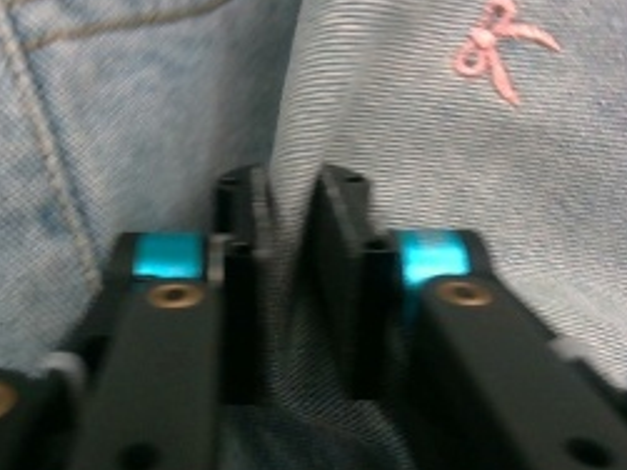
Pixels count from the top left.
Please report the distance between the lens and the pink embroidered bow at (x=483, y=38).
15.3 centimetres
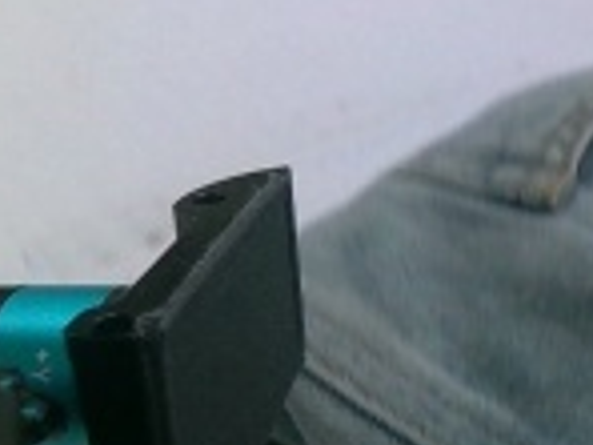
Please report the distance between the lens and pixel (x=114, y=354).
7.5 centimetres
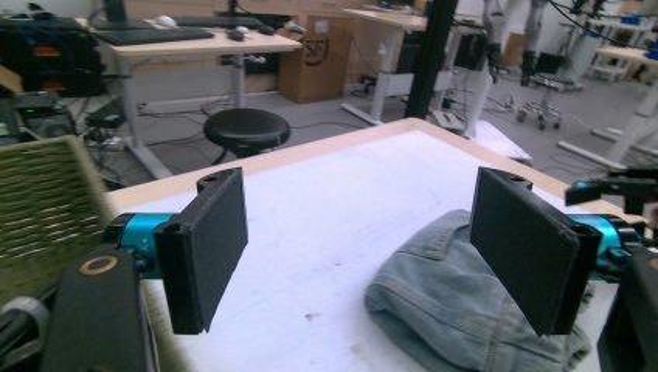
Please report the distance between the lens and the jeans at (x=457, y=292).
28.7 centimetres
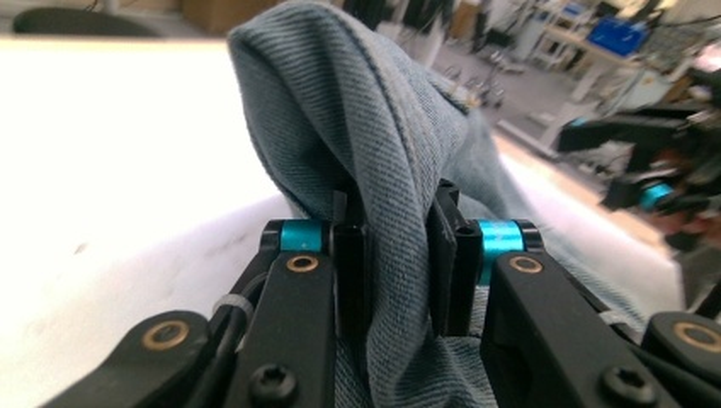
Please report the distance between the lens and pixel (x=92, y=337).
14.7 centimetres
